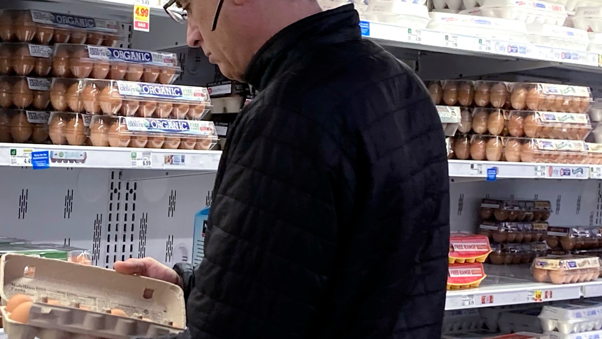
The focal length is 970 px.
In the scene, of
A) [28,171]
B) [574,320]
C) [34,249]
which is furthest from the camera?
[574,320]

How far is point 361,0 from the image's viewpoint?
129 inches

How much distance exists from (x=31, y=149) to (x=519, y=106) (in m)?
1.97

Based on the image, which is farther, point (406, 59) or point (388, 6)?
point (406, 59)

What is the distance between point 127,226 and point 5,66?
830 mm

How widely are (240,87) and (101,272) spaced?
1.26 metres

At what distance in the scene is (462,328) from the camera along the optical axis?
4.30 meters

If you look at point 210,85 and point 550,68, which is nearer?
point 210,85

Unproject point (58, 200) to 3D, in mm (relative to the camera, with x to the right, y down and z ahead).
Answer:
(-774, 100, 3064)

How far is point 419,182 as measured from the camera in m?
1.48

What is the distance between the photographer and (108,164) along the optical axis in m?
2.52

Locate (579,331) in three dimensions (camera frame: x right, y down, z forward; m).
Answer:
(1.11, 0.65, 3.92)

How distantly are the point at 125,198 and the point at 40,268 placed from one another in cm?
131

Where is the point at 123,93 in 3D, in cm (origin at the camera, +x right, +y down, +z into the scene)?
(-48, -20, 260)

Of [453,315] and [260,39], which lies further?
[453,315]

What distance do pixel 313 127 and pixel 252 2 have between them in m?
0.27

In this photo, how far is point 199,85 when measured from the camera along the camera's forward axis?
3.41 metres

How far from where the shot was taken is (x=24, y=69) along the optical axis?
259 cm

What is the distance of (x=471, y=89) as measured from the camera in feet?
12.0

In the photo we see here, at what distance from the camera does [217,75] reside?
3.40 m

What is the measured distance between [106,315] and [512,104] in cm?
230

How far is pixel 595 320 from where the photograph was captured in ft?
13.1

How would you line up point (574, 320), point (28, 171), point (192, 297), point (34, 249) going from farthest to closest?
1. point (574, 320)
2. point (28, 171)
3. point (34, 249)
4. point (192, 297)
